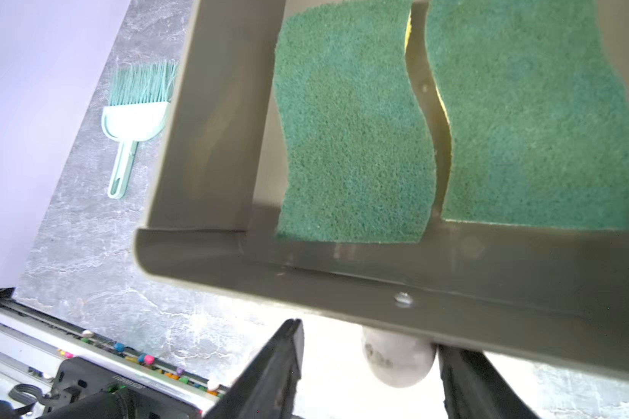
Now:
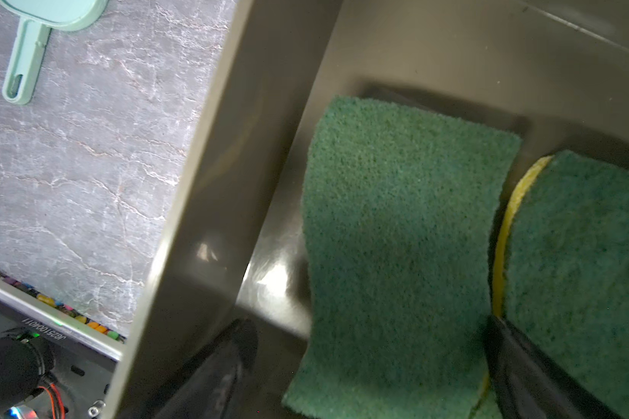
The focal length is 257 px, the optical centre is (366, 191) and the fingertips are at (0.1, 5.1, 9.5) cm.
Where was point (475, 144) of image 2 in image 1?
[377, 4]
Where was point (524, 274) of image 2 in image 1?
[440, 54]
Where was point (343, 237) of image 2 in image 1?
[300, 91]
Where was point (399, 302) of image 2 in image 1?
[345, 122]
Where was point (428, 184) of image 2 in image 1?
[351, 38]
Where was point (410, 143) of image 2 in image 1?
[335, 20]
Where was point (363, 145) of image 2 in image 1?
[306, 33]
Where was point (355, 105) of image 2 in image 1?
[299, 15]
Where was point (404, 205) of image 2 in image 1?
[337, 56]
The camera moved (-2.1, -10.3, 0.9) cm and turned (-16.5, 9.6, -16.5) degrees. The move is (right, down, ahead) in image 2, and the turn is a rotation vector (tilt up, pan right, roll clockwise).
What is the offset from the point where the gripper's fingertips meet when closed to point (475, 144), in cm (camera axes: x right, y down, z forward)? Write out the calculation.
In image 1: (377, 4)
Lens distortion: small
With the camera's turn undone = (377, 4) rotated by (16.5, -9.6, 16.5) degrees = (413, -130)
Parallax in y = -130 - 144 = -274 px
Pixels from centre = -130 - 191 = -321 px
Depth = (focal length * move down - pixels from centre * move ahead) / parallax = (257 * (-10.3) - (-321) * 0.9) / (-274) = (-2647.1 - (-288.9)) / (-274) = -2358.2 / (-274) = 8.6 cm
Right of the camera = (x - centre x) * depth / focal length = (475 - 366) * 8.6 / 257 = 3.6 cm
Down from the camera = (y - centre y) * depth / focal length = (144 - 191) * 8.6 / 257 = -1.6 cm
Offset = (right, down, depth) - fingertips = (3.6, -1.6, 8.6) - (0.1, 5.1, 9.5) = (3.5, -6.7, -0.9) cm
Between the fingers? no
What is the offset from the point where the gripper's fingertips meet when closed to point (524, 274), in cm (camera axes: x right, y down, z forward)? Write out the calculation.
In image 1: (440, 54)
Lens distortion: small
With the camera's turn undone = (440, 54) rotated by (16.5, -9.6, 16.5) degrees = (458, -22)
Parallax in y = -22 - 274 = -296 px
Pixels from centre = -22 - 191 = -213 px
Depth = (focal length * move down - pixels from centre * move ahead) / parallax = (257 * (-10.3) - (-213) * 0.9) / (-296) = (-2647.1 - (-191.7)) / (-296) = -2455.4 / (-296) = 8.3 cm
Right of the camera ~ 5.1 cm
Down from the camera ~ 2.5 cm
Offset = (right, down, depth) - fingertips = (5.1, 2.5, 8.3) - (0.1, 5.1, 9.5) = (5.0, -2.6, -1.2) cm
Between the fingers? no
